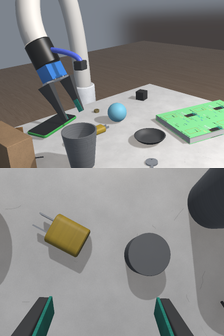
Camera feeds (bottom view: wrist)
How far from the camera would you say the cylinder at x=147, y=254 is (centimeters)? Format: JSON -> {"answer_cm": 16.4}
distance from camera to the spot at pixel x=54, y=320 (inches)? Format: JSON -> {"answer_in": 6.9}
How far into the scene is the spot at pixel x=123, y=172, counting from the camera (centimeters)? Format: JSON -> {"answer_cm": 18.8}
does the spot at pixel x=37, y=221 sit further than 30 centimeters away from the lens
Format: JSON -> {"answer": false}
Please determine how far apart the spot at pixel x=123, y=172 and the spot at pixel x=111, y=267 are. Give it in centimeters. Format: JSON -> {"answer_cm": 9.8}
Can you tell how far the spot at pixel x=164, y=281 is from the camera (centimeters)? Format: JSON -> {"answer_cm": 18.8}
